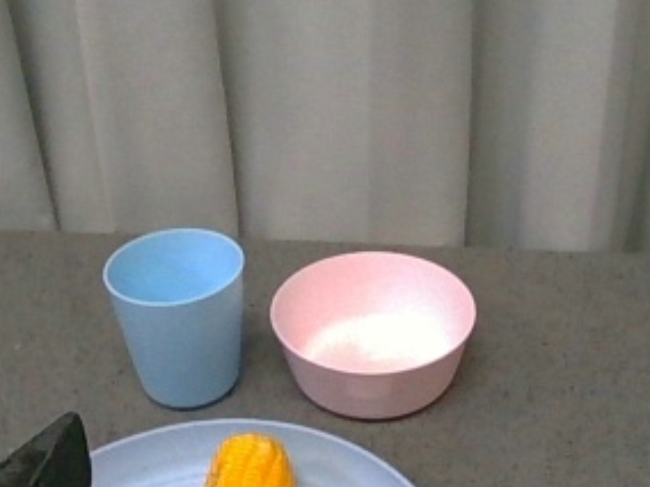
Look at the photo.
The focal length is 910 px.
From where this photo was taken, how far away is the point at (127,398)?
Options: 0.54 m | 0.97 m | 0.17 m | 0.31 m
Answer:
0.54 m
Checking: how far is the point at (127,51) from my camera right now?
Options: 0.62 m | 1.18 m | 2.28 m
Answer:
0.62 m
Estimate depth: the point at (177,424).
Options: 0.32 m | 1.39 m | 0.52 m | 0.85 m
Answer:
0.52 m
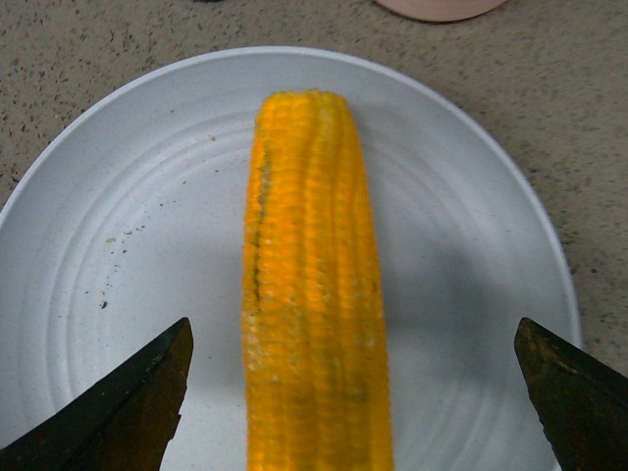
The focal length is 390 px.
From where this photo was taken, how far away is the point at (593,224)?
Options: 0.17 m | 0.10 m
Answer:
0.17 m
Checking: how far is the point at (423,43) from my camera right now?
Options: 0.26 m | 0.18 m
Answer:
0.18 m
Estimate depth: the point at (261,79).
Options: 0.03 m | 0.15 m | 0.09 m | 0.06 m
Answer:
0.15 m
